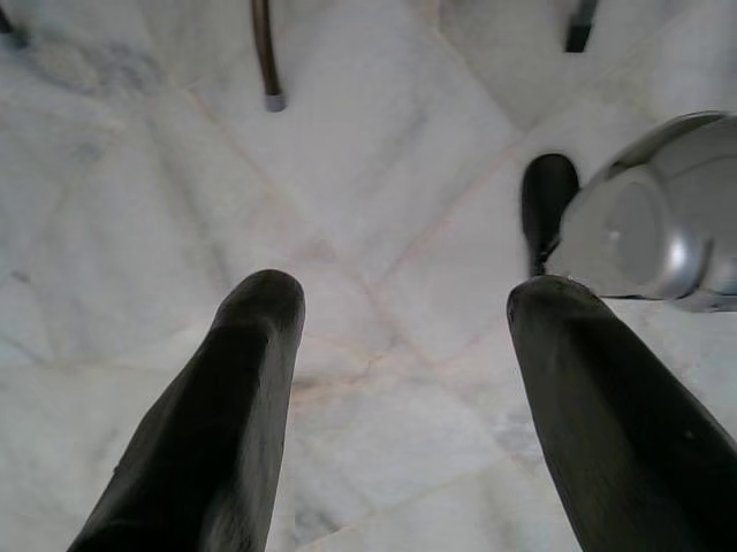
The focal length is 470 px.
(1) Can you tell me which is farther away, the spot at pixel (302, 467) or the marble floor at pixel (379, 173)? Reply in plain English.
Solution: The spot at pixel (302, 467) is further away.
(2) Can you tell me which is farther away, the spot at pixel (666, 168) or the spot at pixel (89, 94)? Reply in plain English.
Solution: The spot at pixel (89, 94) is further away.
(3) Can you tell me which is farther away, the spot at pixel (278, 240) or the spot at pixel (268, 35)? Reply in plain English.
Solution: The spot at pixel (278, 240) is further away.
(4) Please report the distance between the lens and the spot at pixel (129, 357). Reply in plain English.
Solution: Its depth is about 73.3cm.
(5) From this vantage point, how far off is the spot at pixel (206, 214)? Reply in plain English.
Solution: Maybe 64.8cm.
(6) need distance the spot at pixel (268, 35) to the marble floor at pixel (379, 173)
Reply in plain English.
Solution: Looks like 20.1cm.
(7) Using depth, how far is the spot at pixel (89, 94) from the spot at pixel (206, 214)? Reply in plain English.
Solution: That's roughly 22.5cm.
